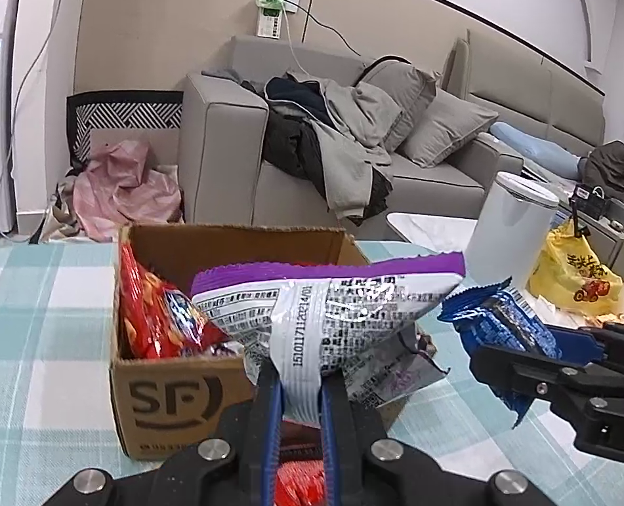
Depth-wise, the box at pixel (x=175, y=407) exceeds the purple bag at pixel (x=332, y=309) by 0.12 m.
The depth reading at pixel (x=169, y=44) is 1.69 m.
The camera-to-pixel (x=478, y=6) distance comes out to 2.13 m.
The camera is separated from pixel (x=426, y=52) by 2.16 m.
